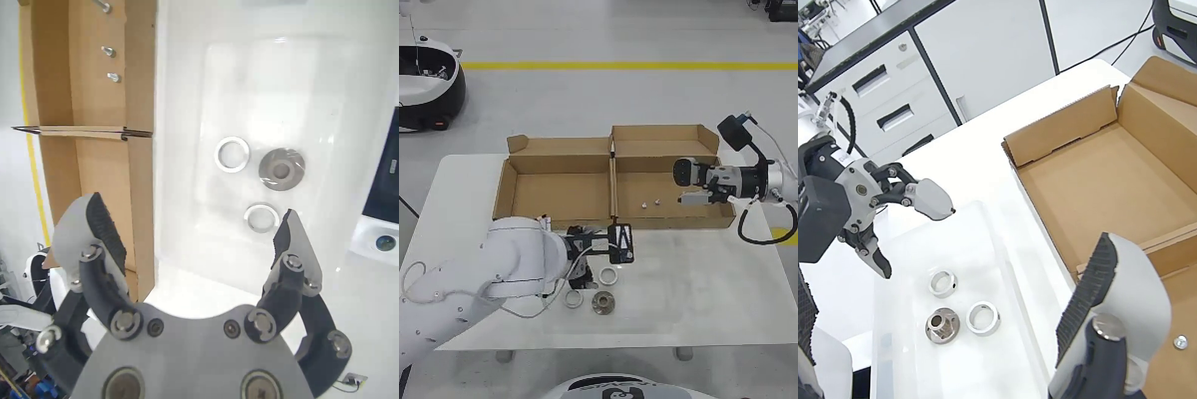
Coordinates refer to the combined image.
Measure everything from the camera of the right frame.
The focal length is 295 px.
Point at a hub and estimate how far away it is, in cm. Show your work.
Pixel: (943, 324)
Endpoints: (929, 339), (955, 313)
Apparent span = sqrt((955 - 929)^2 + (339 - 313)^2) = 37 px
Physical span ≈ 5.5 cm
Distance from the camera = focal length * physical span / apparent span = 295 * 5.5 / 37 = 43.9 cm
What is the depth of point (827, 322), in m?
1.64
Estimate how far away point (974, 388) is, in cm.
38.4
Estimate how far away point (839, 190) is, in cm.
22.2
